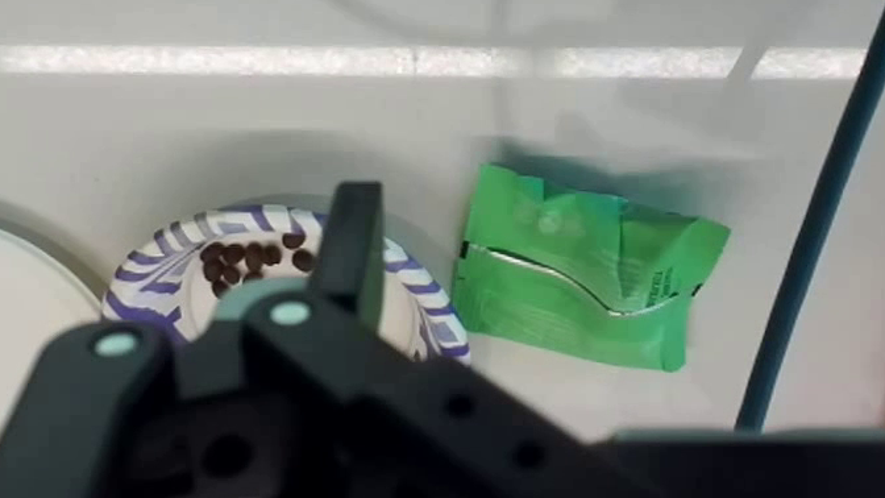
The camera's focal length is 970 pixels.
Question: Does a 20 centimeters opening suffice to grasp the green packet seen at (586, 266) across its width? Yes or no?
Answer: Yes

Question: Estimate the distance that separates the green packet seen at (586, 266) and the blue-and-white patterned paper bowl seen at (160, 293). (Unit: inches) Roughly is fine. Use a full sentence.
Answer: A string stretched from the green packet seen at (586, 266) to the blue-and-white patterned paper bowl seen at (160, 293) would measure 7 inches.

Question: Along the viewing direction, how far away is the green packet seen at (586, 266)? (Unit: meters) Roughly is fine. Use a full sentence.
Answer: From where the picture was taken, the green packet seen at (586, 266) is about 0.37 meters away.

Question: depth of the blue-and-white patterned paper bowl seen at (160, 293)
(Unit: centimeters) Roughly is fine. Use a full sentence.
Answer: The estimated depth of the blue-and-white patterned paper bowl seen at (160, 293) from the camera is 40 centimeters.

